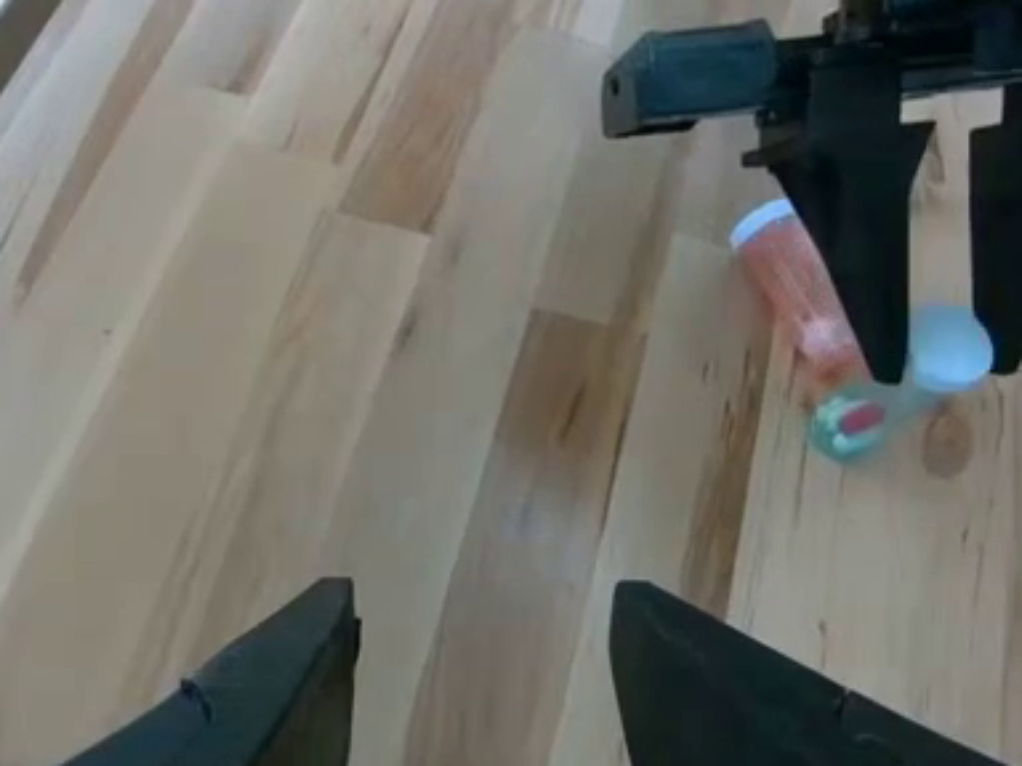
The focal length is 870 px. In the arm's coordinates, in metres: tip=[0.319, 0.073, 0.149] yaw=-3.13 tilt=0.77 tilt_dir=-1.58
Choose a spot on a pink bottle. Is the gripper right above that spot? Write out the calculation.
Pink bottle: pixel (799, 275)
Going straight down, the gripper lands at: (451, 757)
Error right in the image ≈ 0.125 m
Error up in the image ≈ 0.161 m
Image right, in the arm's axes = (cos(yaw), sin(yaw)) = (cos(-3.13), sin(-3.13)) = (-1.000, -0.012)
Image up, in the arm's axes = (-sin(yaw), cos(yaw)) = (0.012, -1.000)
Move = error right · image right + error up · image up = 0.125 · (-1.000, -0.012) + 0.161 · (0.012, -1.000) = (-0.123, -0.163) m
Target = tip + move = (0.319, 0.073) + (-0.123, -0.163) = (0.196, -0.090) m
Length of the move = √((-0.123)² + (-0.163)²) = 0.204 m
Lined up (within 0.02 m)? 0.204 ≥ 0.02, so no
